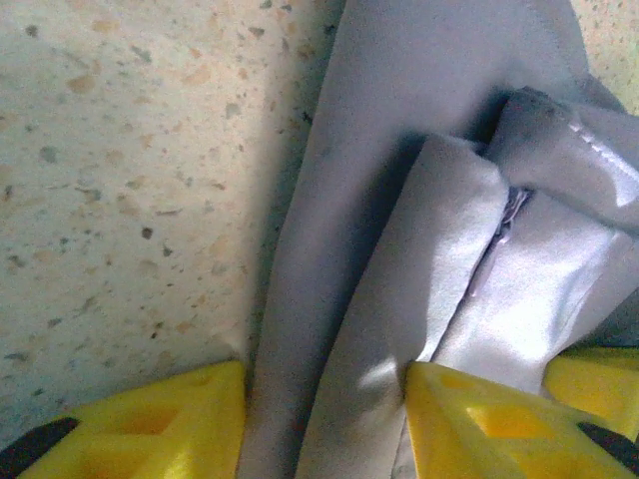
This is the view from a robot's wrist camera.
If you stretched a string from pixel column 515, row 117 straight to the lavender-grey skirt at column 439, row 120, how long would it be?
2.0 cm
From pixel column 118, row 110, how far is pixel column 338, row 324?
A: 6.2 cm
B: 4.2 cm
A
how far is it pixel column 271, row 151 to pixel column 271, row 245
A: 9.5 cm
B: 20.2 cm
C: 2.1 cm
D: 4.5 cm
C
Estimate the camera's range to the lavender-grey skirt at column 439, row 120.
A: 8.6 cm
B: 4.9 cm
A
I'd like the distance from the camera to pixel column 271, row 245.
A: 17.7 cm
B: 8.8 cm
B
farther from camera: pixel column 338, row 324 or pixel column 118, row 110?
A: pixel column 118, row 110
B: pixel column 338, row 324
B
